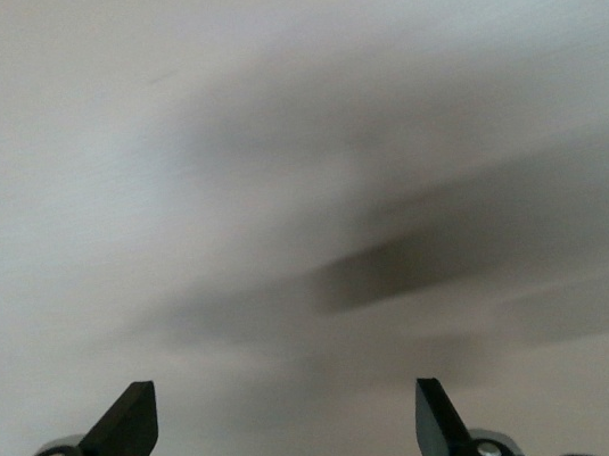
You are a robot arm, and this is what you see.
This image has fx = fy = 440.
Is pixel (10,69) in excess of 8 cm from the lens?
[A] No
[B] Yes

[B]

How far does pixel (425,221) lie from the point of view of this shot?
[A] 16.1 cm
[B] 8.4 cm

[A]

Which is further off, pixel (387,287) or pixel (527,133)?
[A] pixel (387,287)
[B] pixel (527,133)

[A]

From where this photo was taken, how far away is pixel (371,313)?
[A] 35.1 cm
[B] 18.3 cm

[B]

Find the depth of pixel (315,199).
[A] 17.1 cm
[B] 7.5 cm
[C] 11.3 cm
[D] 4.9 cm

[A]

Looking at this photo, what's the depth of pixel (121,152)?
[A] 9.3 cm
[B] 19.1 cm
[C] 13.3 cm
[D] 6.5 cm

[B]

